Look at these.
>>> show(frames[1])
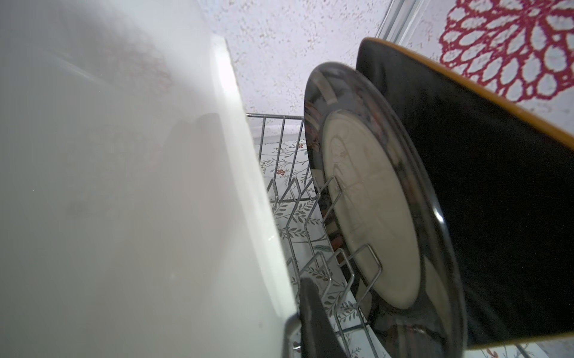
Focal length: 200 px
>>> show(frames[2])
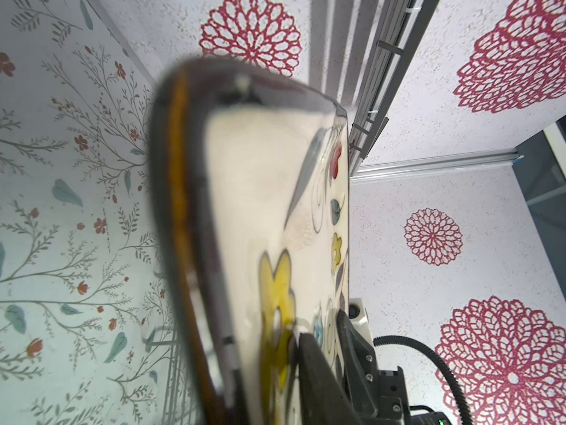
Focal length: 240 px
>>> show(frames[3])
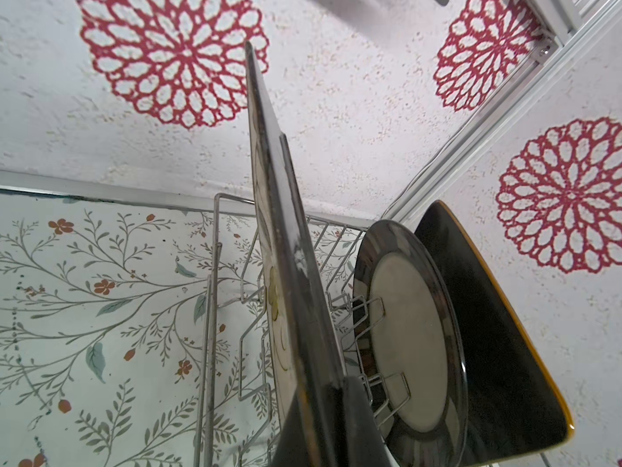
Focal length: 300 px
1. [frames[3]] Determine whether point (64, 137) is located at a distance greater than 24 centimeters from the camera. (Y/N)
Y.
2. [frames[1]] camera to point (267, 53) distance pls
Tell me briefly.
Approximately 33.9 centimeters.
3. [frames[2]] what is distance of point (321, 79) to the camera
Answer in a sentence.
Its depth is about 46.9 centimeters.
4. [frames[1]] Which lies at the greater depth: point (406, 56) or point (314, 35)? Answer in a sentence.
Point (314, 35) is farther.
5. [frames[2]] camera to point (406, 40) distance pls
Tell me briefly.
Approximately 26.9 centimeters.
